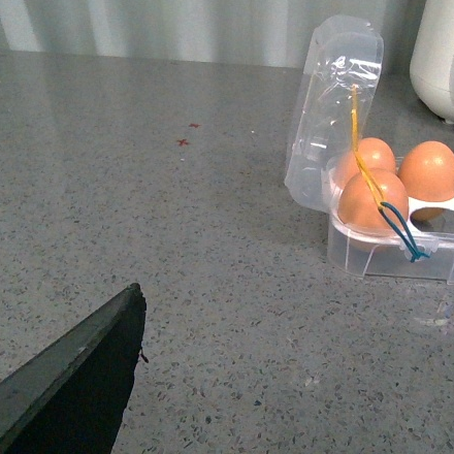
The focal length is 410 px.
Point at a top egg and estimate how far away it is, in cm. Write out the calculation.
Pixel: (428, 172)
Endpoints: (429, 141), (429, 201)
Size in pixels = 201 - 141 = 60 px
True size: about 4.4 cm
Depth = focal length * true size / size in pixels = 410 * 4.4 / 60 = 30.1 cm
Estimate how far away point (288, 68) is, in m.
0.730
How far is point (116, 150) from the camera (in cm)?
40.0
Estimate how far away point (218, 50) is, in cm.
71.2
